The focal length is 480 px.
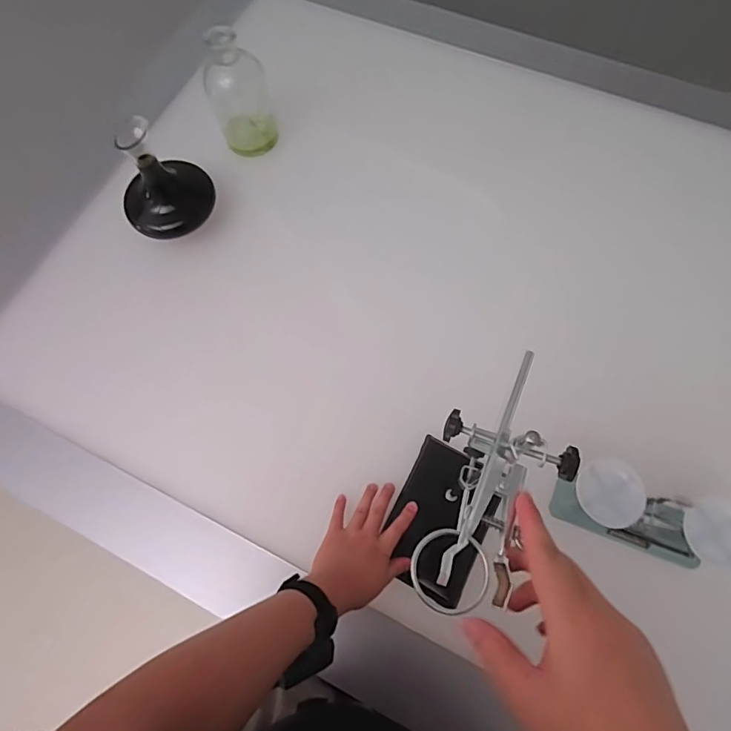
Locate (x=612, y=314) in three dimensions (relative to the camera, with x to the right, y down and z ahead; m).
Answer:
(0.475, -0.098, 0.921)

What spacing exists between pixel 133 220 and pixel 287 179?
0.917 feet

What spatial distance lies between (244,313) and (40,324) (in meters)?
0.343

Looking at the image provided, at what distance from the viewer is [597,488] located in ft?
1.905

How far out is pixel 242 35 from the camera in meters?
0.905

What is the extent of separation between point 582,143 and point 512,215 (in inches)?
7.35

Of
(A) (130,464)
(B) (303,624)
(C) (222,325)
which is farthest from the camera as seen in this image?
(C) (222,325)

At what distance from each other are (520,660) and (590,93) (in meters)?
1.018

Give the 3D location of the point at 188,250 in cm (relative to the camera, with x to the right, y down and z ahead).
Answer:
(-29.5, -19.1, 80.1)

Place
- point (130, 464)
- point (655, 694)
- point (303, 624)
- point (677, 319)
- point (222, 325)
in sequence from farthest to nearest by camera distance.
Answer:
point (677, 319) → point (222, 325) → point (130, 464) → point (303, 624) → point (655, 694)

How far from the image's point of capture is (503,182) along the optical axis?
0.968m

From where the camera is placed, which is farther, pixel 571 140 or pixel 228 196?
pixel 571 140

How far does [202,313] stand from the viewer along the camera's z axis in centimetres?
79.9

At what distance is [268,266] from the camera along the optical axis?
0.858 meters

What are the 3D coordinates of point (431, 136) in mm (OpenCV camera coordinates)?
(136, -469, 980)

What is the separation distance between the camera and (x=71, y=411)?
29.58 inches

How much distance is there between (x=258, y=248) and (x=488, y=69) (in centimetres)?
59.2

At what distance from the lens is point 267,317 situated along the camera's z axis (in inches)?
33.62

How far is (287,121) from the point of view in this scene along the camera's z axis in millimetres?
884

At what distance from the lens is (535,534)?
0.294 meters

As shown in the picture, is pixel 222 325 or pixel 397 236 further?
pixel 397 236

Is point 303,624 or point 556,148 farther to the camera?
point 556,148

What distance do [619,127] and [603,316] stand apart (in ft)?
1.191
